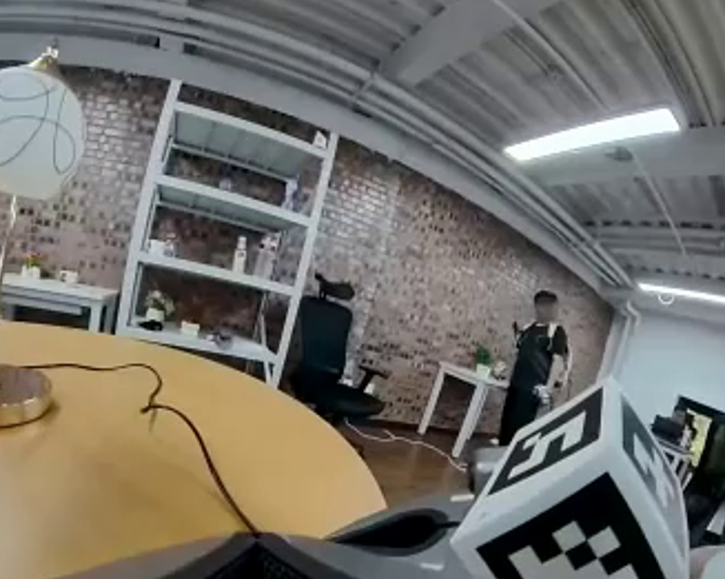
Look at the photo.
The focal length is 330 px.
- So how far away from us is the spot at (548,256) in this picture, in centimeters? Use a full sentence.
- The range from the camera to the spot at (548,256) is 431.3 centimeters.
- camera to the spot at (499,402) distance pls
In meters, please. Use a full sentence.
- The range from the camera to the spot at (499,402) is 3.938 meters.
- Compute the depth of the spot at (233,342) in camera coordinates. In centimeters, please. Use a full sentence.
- The spot at (233,342) is at a depth of 188.5 centimeters.
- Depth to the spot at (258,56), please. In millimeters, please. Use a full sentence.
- From where the picture was taken, the spot at (258,56) is about 2148 millimeters away.
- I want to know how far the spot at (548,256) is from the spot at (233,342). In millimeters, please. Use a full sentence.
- Measured point to point, the spot at (548,256) and the spot at (233,342) are 4011 millimeters apart.
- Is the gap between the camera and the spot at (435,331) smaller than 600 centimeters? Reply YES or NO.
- YES.
